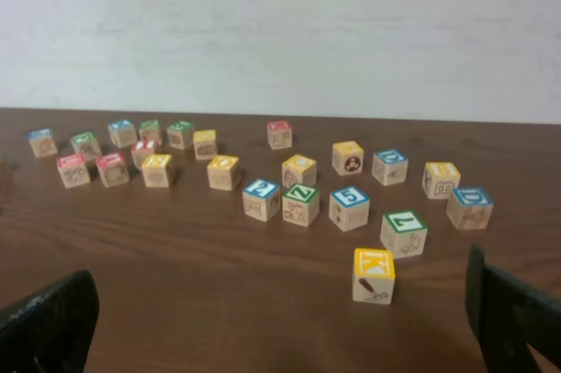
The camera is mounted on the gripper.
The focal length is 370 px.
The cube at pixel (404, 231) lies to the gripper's right.
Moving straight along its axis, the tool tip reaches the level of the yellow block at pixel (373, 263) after one hundred sixty-three millimetres.
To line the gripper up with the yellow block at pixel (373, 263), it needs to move seventy-seven millimetres to the right.
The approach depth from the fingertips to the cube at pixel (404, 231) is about two hundred millimetres.
